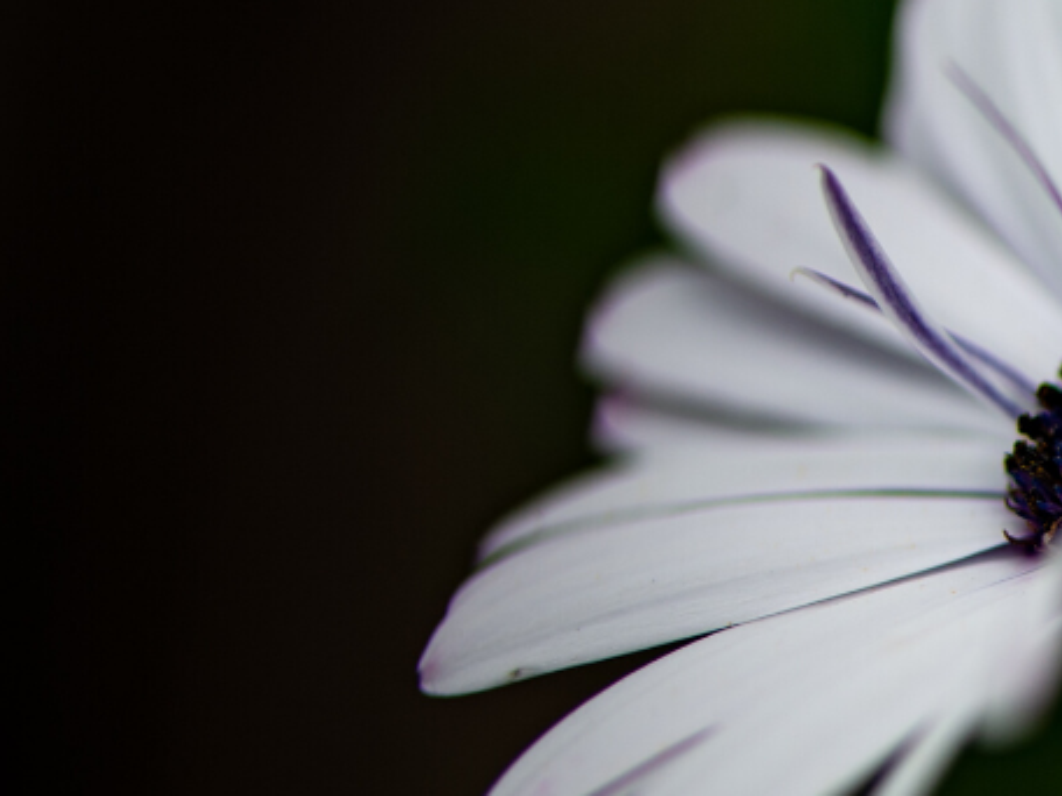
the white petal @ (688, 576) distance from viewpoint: 8.9 cm
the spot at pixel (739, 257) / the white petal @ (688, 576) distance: 2.2 cm
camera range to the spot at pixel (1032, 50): 9.6 cm
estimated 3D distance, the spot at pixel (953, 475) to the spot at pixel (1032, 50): 2.0 cm
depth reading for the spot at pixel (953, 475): 9.4 cm
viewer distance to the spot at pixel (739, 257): 10.5 cm
